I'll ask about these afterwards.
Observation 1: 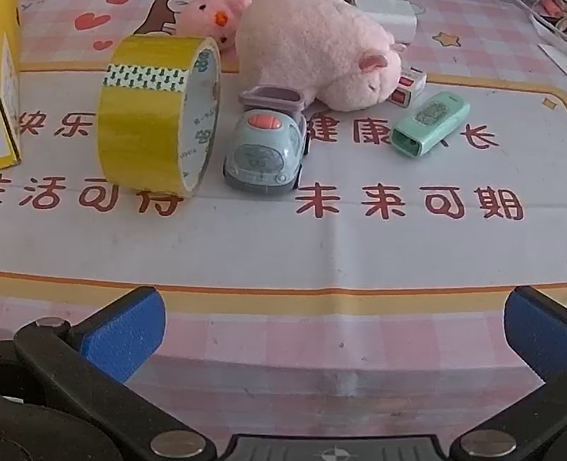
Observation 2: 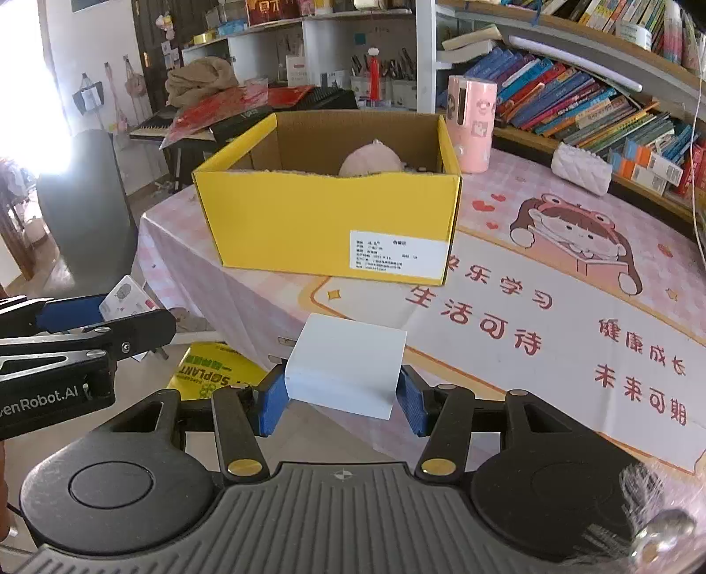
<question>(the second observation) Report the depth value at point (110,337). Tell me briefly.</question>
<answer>Maybe 109 millimeters.</answer>
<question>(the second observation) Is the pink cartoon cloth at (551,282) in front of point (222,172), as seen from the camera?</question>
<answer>no</answer>
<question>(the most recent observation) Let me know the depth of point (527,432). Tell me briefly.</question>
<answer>About 64 millimeters from the camera.</answer>
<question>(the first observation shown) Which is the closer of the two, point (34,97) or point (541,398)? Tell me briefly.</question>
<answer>Point (541,398) is the nearer one.</answer>
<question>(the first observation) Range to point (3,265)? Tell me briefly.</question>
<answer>Its depth is about 248 millimeters.</answer>
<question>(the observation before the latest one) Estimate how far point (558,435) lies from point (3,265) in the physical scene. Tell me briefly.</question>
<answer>That's roughly 261 millimeters.</answer>
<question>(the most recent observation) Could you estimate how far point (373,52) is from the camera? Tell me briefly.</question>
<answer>Its depth is about 621 millimeters.</answer>
